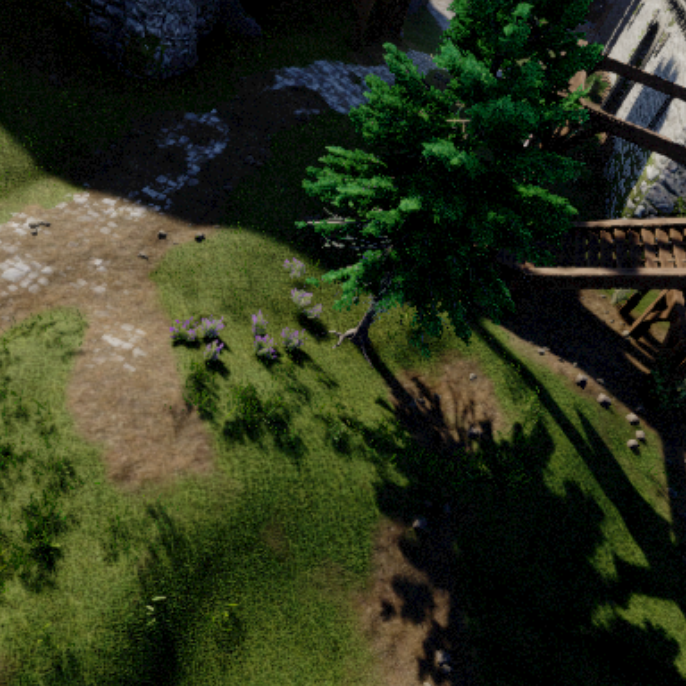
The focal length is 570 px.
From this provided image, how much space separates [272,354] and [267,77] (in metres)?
12.3

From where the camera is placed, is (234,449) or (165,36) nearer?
(234,449)

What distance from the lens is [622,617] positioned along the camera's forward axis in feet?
42.9

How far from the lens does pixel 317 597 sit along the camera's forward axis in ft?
37.4

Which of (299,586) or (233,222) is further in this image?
(233,222)

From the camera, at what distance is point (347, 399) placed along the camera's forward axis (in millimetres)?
14319

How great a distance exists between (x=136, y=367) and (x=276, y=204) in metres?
7.22

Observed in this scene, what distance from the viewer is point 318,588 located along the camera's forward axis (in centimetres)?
1148

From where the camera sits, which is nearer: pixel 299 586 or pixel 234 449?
pixel 299 586

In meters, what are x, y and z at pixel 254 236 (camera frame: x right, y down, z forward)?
(-2.68, -3.26, 16.93)

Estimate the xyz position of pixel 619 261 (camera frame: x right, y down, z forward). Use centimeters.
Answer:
(812, -247, 1687)

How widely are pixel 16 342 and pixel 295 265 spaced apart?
24.0 feet

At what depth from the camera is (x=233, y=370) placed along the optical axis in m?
13.8

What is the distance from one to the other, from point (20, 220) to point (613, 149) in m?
29.5

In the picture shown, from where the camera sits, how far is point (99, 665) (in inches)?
363

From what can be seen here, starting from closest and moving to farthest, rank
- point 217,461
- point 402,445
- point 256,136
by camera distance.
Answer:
point 217,461
point 402,445
point 256,136

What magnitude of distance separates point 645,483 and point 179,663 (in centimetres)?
1170

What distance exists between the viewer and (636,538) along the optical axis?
14.1m

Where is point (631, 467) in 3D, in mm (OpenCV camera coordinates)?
(7413, 3113, 15211)

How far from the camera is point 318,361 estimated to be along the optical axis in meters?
15.0

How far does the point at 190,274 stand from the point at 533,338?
34.2ft

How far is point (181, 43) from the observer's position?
65.6 ft

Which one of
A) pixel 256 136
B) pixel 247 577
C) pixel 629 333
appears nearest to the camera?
pixel 247 577
